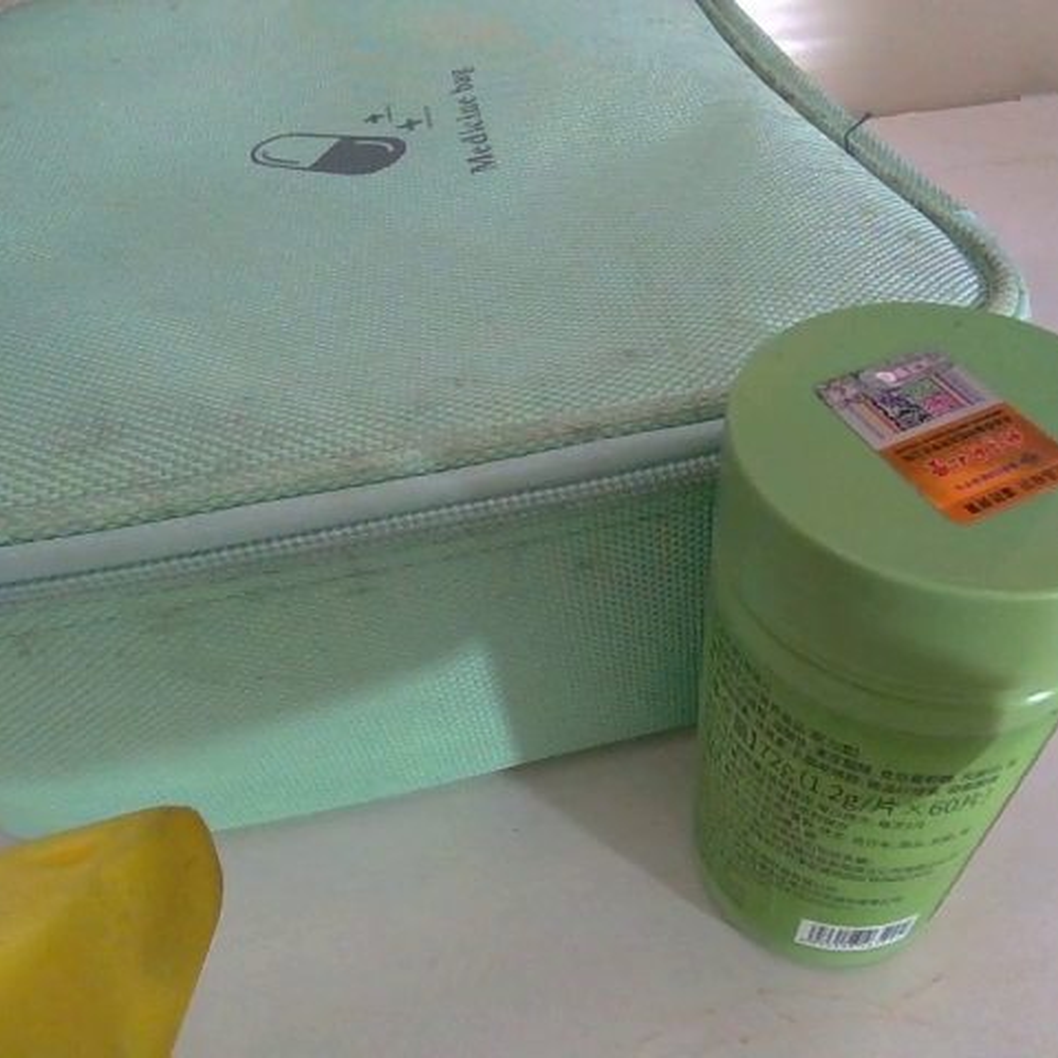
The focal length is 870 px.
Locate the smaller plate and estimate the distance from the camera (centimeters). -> smaller plate not visible
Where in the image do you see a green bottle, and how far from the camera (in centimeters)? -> (920, 620), 8.1 centimeters
